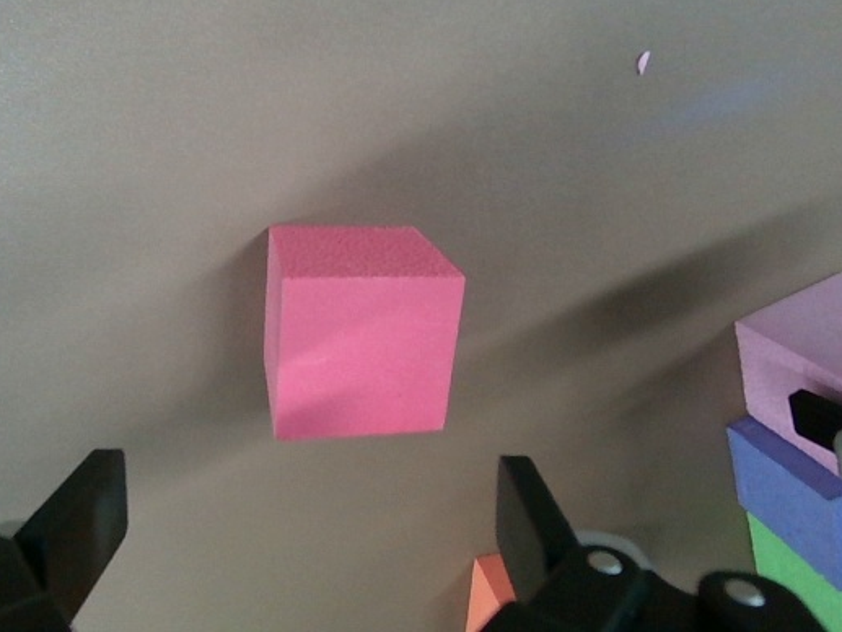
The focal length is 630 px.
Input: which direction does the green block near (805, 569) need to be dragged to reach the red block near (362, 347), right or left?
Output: left
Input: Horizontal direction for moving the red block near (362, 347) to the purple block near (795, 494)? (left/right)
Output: right
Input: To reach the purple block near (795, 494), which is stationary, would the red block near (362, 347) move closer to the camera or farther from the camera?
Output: farther
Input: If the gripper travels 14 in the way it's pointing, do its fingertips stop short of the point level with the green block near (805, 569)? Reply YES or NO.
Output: NO
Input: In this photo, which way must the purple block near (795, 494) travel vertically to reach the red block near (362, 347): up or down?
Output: up
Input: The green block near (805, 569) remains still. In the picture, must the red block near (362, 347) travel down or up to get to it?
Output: down
